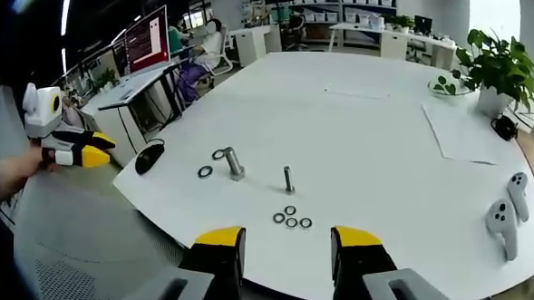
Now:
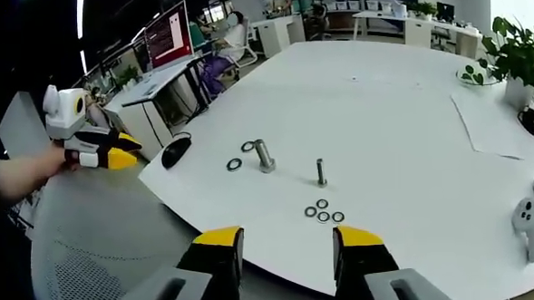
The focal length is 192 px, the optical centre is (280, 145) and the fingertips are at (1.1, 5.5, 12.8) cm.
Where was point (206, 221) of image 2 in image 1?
[177, 227]
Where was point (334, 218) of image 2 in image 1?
[302, 224]
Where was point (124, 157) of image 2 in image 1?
[98, 155]
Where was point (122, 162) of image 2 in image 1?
[96, 160]
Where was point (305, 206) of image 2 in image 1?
[274, 212]
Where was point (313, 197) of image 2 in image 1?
[281, 203]
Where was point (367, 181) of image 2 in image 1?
[335, 188]
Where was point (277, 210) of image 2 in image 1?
[246, 217]
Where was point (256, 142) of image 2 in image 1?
[226, 150]
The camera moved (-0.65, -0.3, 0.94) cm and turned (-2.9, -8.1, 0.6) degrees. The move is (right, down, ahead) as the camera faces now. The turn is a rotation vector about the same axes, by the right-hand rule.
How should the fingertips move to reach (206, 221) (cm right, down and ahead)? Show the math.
Match in image 1: (177, 227)
Lens distortion: too large to triangulate
Depth by eye: about 31.1 cm
Right of the camera: about -13.4 cm
Down from the camera: about 13.8 cm
From the fingertips = (right, down, depth) - fingertips = (-13.4, 13.8, 31.1) - (1.1, 5.5, 12.8) = (-14.5, 8.3, 18.3) cm
Between the fingers? no
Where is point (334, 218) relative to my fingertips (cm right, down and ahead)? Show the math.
Match in image 1: (302, 224)
Lens distortion: small
With the camera's turn undone = (302, 224) rotated by (2.9, 8.1, -0.6) degrees = (330, 214)
Shift in x = 330 - 334 = -4 px, too small to triangulate
Depth by eye: about 26.6 cm
Right of the camera: about 8.2 cm
Down from the camera: about 10.9 cm
From the fingertips = (right, down, depth) - fingertips = (8.2, 10.9, 26.6) - (1.1, 5.5, 12.8) = (7.1, 5.4, 13.8) cm
Between the fingers? no
